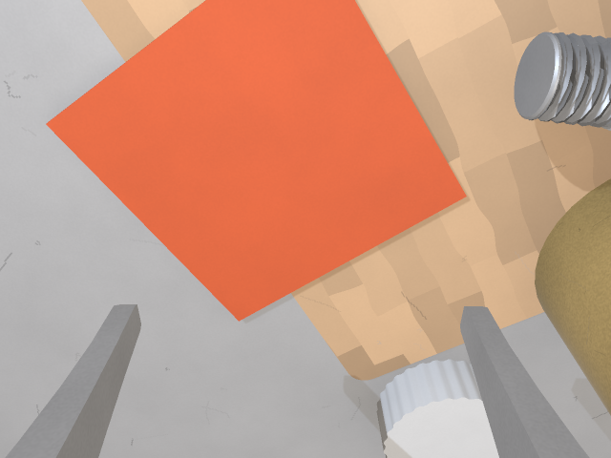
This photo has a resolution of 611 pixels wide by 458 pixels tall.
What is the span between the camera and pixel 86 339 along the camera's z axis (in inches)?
9.12

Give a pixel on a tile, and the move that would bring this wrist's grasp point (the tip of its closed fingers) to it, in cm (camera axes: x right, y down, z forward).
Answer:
(263, 145), offset (-1.4, -5.3, 3.8)

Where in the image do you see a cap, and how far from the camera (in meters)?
(434,414), 0.230 meters

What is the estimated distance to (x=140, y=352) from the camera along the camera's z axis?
9.32 inches

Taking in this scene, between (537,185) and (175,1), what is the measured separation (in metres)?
0.143

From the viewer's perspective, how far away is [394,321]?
0.231 m

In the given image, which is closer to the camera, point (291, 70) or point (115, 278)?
point (291, 70)

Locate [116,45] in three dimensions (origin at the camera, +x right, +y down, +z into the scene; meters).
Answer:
(-0.060, -0.059, 0.167)

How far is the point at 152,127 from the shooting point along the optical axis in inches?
7.05

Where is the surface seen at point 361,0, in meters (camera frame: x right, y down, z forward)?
(0.017, -0.071, 0.162)

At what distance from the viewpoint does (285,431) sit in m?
0.268

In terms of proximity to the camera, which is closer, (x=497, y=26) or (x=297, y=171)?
(x=497, y=26)

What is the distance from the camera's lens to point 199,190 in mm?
192

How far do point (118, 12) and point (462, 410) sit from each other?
0.205 m

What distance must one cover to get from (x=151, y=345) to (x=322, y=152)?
4.73 inches

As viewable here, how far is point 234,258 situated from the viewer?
20.8 cm

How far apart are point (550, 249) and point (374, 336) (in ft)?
0.269

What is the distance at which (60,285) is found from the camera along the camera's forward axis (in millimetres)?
216

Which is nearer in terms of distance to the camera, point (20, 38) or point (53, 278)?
point (20, 38)
